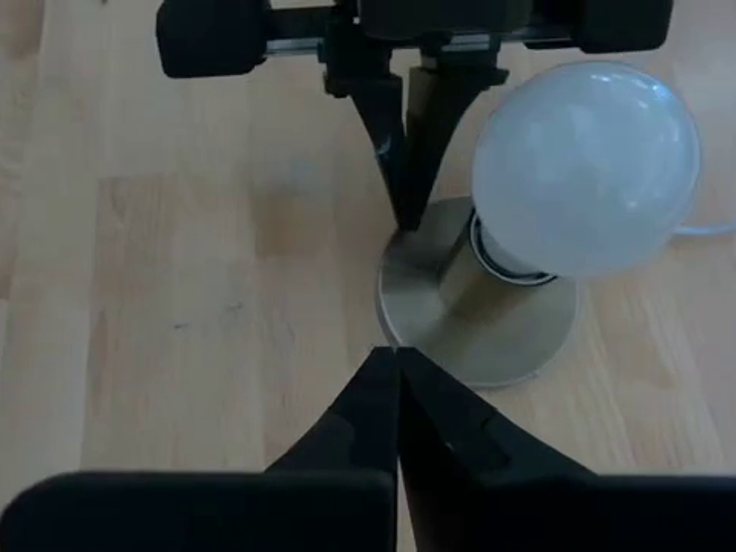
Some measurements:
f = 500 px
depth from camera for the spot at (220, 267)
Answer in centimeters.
Close to 26.6 centimeters.
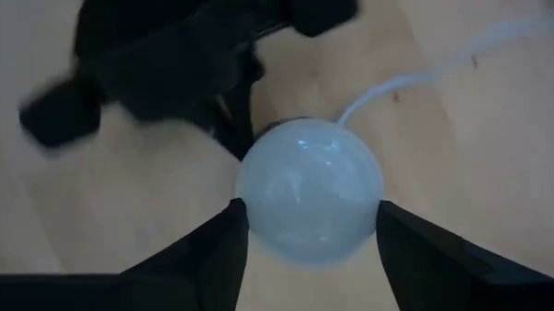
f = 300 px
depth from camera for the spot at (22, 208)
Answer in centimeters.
Close to 25.8 centimeters.
